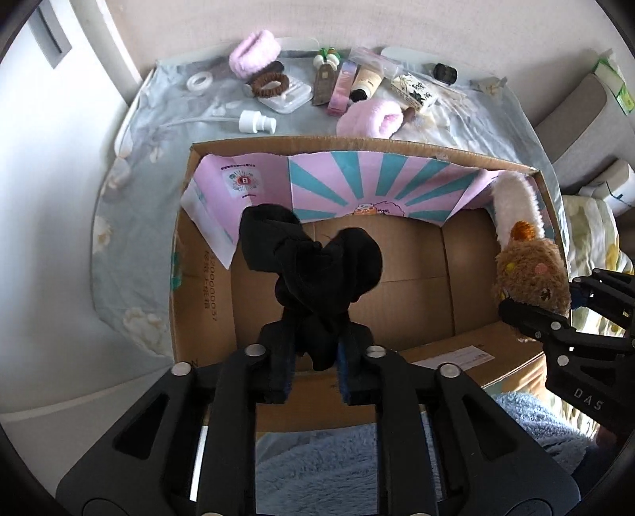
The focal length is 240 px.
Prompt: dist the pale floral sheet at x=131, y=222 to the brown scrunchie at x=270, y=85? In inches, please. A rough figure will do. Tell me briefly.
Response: About 10 inches apart.

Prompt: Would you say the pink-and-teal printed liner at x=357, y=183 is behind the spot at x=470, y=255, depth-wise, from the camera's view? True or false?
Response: false

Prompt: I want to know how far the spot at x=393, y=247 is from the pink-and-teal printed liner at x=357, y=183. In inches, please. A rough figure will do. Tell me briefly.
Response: That's roughly 3 inches.

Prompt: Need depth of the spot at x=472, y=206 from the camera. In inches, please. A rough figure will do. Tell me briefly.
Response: Maybe 10 inches.

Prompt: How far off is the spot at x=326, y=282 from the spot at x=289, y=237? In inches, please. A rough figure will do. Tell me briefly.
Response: Looks like 1 inch.

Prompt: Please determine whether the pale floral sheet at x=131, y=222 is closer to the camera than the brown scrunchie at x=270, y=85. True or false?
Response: true

